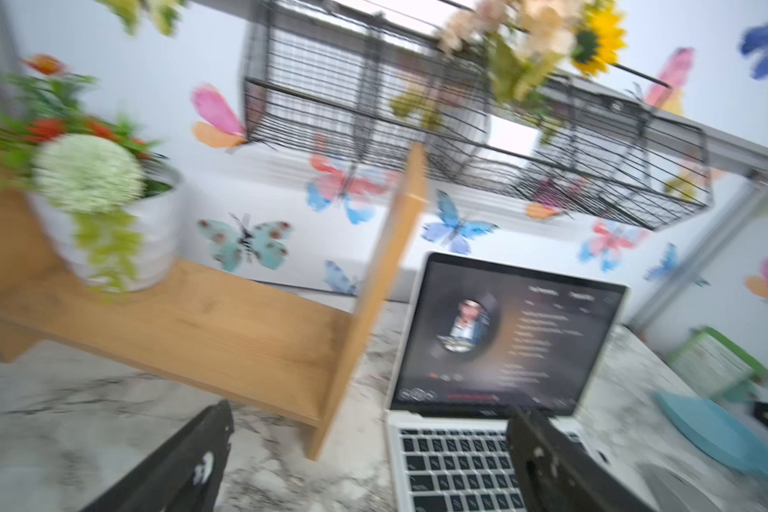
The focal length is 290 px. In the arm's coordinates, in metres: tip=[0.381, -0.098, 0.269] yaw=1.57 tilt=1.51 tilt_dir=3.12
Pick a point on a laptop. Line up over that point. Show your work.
Laptop: pixel (489, 463)
Spot straight below the gripper: below the picture
Offset right in the picture ≈ 0.217 m
Offset up in the picture ≈ 0.129 m
Picture right, in the arm's axes = (cos(yaw), sin(yaw)) = (cos(1.57), sin(1.57)) = (0.001, 1.000)
Picture up, in the arm's axes = (-sin(yaw), cos(yaw)) = (-1.000, 0.001)
Move = offset right × picture right + offset up × picture up = 0.217 × (0.001, 1.000) + 0.129 × (-1.000, 0.001) = (-0.129, 0.217) m
Goal = tip + move = (0.381, -0.098) + (-0.129, 0.217) = (0.252, 0.119) m
Length of the move = √((-0.129)² + 0.217²) = 0.252 m
Lined up before moving (within 0.02 m)? 0.252 ≥ 0.02, so no
